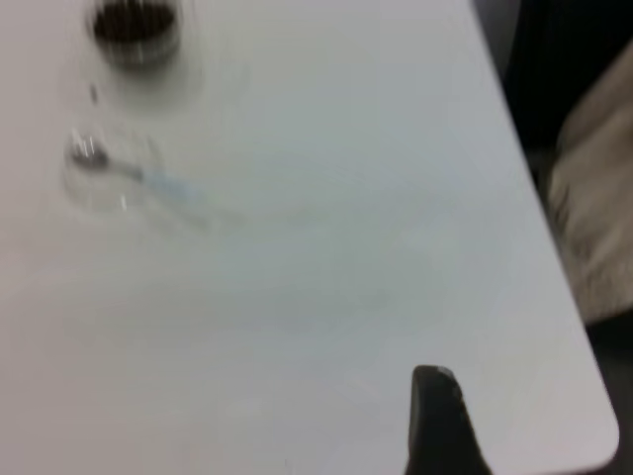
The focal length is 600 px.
Input: Are the camera and the spot at pixel (290, 217) more than 1 metre apart? Write 1 for yes and 0 for no.
Output: 0
Input: For this image, determine the depth of the coffee cup at (134, 25). [metres] Tell me briefly.
Output: Somewhere near 0.530 metres.
Input: Which is nearer to us in this shot, the spot at pixel (467, 385) or the spot at pixel (180, 93)? Answer in a sentence.
Output: The spot at pixel (467, 385) is closer.
